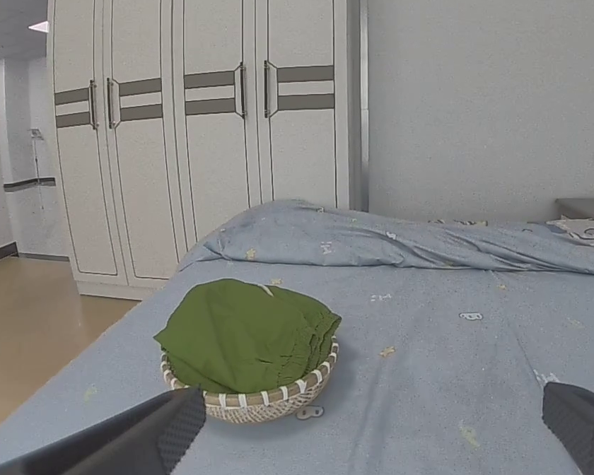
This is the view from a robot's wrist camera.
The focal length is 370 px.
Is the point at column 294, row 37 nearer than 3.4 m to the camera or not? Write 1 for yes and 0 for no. 1
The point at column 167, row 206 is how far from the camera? 1.77 m
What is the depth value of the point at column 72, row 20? 1.58 m
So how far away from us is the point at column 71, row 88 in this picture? 1.69 m
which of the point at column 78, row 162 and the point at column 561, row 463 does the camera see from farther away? the point at column 78, row 162
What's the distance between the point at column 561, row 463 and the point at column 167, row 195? 1.76 m
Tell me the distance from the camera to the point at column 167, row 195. 1.75 m
